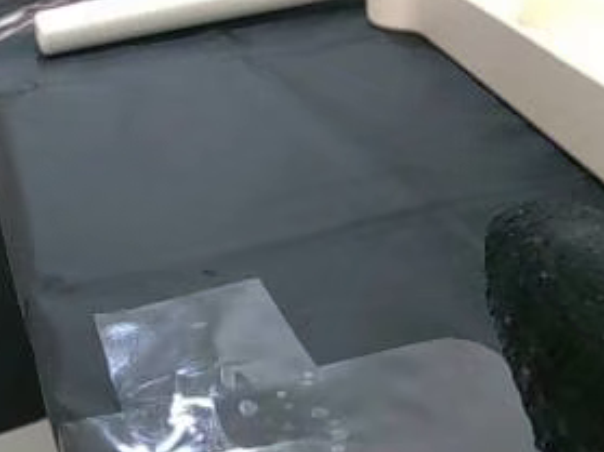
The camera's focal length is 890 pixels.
point x=185, y=202 camera depth ... 34.0 cm
point x=185, y=187 camera depth ... 35.1 cm
point x=314, y=273 camera depth ... 29.3 cm
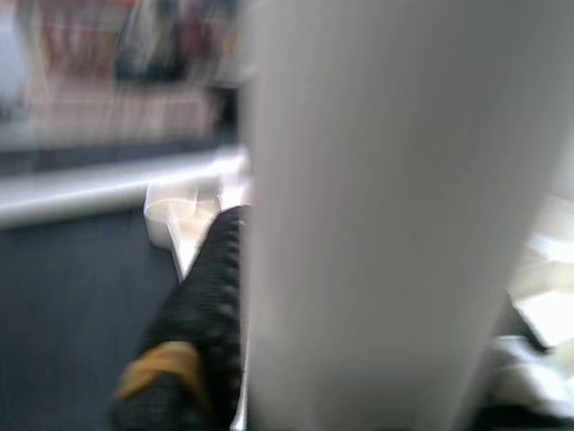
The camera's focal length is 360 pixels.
point x=300, y=294 camera depth ... 6.1 cm
point x=286, y=127 camera depth ... 5.3 cm
point x=538, y=343 camera depth ... 6.9 cm
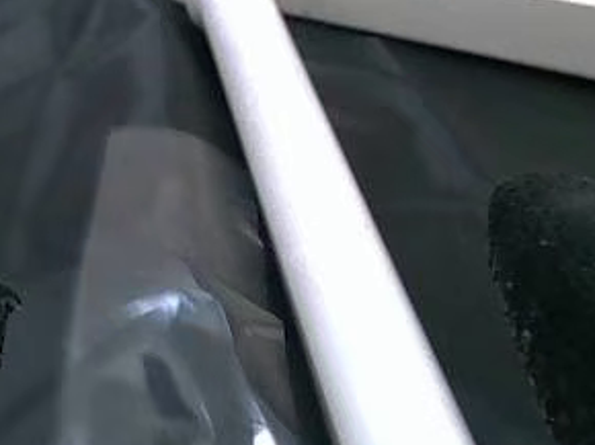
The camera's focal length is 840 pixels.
point x=177, y=357 camera depth ... 21.9 cm
point x=569, y=427 camera depth ... 8.8 cm
point x=577, y=101 camera depth ... 40.3 cm
